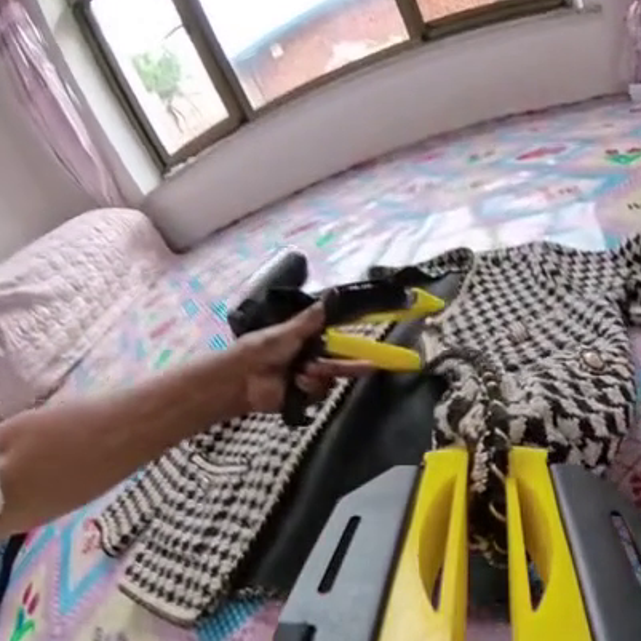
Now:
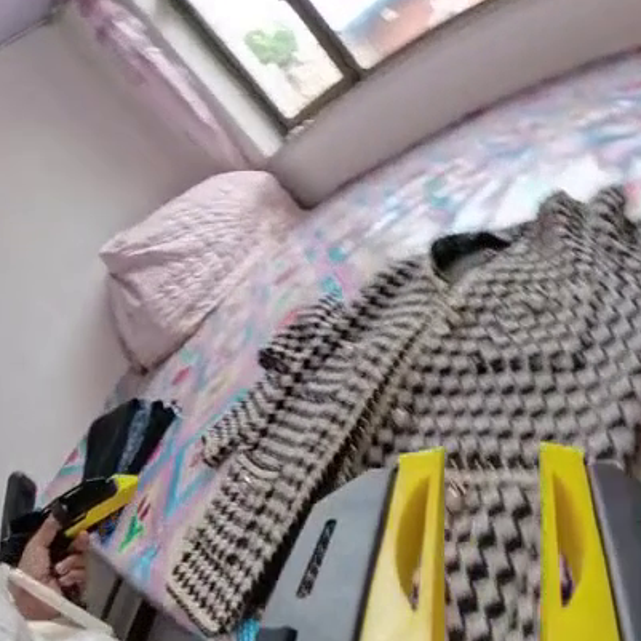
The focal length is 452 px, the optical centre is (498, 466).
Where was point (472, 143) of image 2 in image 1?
[365, 199]
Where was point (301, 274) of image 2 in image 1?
[180, 328]
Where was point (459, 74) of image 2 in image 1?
[350, 125]
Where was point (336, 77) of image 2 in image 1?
[221, 115]
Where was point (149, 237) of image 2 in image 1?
[17, 276]
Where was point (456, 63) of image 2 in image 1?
[348, 113]
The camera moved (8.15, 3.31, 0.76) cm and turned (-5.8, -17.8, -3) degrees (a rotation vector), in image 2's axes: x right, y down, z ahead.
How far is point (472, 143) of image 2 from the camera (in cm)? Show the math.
Same point in image 1: (365, 199)
Lens distortion: too large to triangulate
Depth ≈ 105.8 cm
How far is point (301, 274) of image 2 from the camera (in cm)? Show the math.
Same point in image 1: (180, 328)
Lens distortion: too large to triangulate
Depth ≈ 105.3 cm
